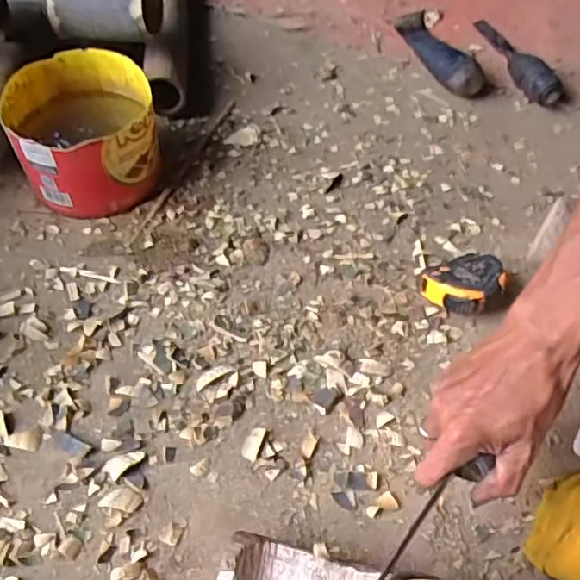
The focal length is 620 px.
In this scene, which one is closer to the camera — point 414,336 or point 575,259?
point 575,259

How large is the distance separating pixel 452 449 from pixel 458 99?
522mm

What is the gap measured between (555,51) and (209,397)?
633 millimetres

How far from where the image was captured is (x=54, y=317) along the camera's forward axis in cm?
57.5

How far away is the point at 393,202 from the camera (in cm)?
67.8

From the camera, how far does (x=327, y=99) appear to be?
794 millimetres

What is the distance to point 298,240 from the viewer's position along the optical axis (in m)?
0.644

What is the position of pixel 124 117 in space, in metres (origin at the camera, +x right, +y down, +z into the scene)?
(-0.189, -0.194, 0.723)

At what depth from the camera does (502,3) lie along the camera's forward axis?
0.901 metres

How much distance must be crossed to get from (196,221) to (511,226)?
12.90 inches

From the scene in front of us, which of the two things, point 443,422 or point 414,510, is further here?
point 414,510

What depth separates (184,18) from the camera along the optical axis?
0.781 metres

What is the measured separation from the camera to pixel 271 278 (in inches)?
24.13

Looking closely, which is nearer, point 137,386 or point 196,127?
point 137,386

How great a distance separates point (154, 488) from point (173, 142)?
1.383 ft

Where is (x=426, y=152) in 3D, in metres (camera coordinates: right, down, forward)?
(0.154, -0.153, 0.727)

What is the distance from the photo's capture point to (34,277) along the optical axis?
0.607m

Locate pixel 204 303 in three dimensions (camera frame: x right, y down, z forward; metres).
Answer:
(-0.081, 0.014, 0.588)

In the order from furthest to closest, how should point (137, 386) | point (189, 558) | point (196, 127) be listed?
point (196, 127), point (137, 386), point (189, 558)

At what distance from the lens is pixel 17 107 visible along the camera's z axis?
26.70 inches

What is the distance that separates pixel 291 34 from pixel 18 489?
2.230 ft

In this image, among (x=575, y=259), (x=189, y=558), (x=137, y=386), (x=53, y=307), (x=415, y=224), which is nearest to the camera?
(x=575, y=259)

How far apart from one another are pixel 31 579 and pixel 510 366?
36.4 cm
